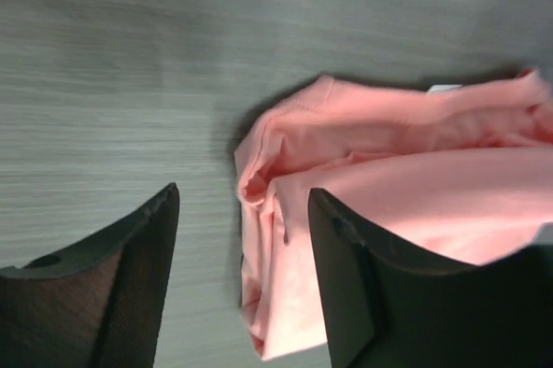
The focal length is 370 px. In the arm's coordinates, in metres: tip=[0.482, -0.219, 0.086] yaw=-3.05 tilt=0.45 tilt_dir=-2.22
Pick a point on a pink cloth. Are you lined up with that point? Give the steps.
Pink cloth: pixel (473, 202)
Spot straight below the gripper: (210, 119)
Offset right in the image ≈ 0.128 m
Offset up in the image ≈ -0.036 m
Image right, in the arm's axes = (cos(yaw), sin(yaw)) = (cos(-3.05), sin(-3.05)) = (-0.996, -0.091)
Image up, in the arm's axes = (-sin(yaw), cos(yaw)) = (0.091, -0.996)
Move = offset right × image right + offset up × image up = 0.128 × (-0.996, -0.091) + (-0.036) × (0.091, -0.996) = (-0.131, 0.024) m
New position = tip + move = (0.482, -0.219) + (-0.131, 0.024) = (0.351, -0.195) m
Length of the move = √((-0.131)² + 0.024²) = 0.133 m
Lined up (within 0.02 m)? 0.133 ≥ 0.02, so no
